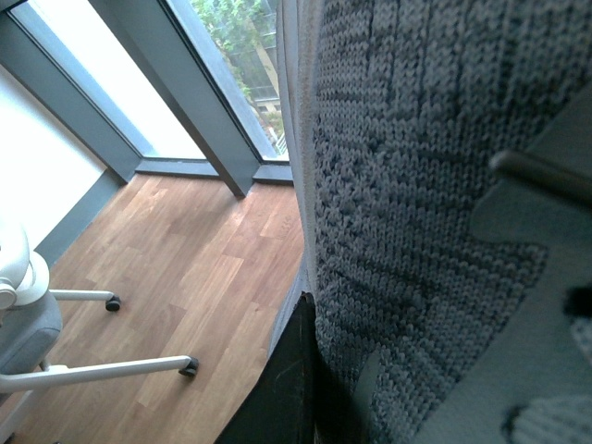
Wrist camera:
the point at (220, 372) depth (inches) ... 35.5
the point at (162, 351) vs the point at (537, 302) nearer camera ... point at (537, 302)
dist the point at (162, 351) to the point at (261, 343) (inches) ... 12.2
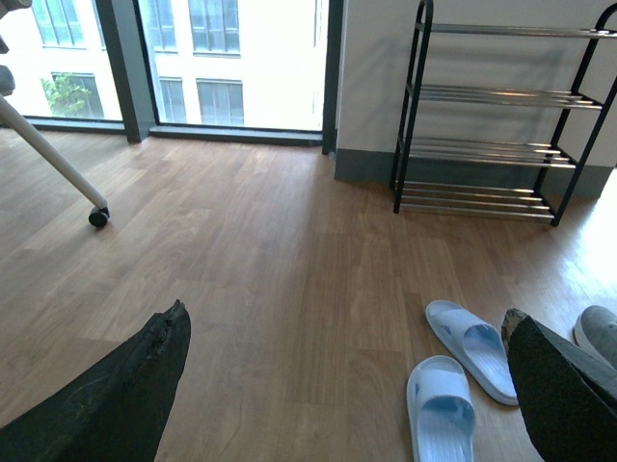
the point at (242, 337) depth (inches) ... 29.9
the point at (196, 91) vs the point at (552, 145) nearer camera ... point at (552, 145)
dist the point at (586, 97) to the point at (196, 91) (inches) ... 62.6
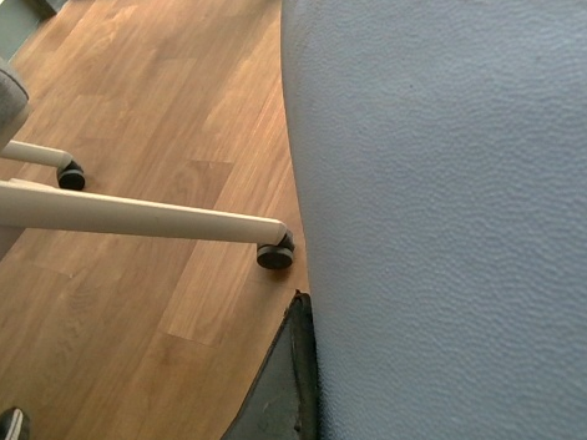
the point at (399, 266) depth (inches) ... 2.6
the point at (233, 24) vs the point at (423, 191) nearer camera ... point at (423, 191)
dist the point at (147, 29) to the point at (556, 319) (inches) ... 53.1
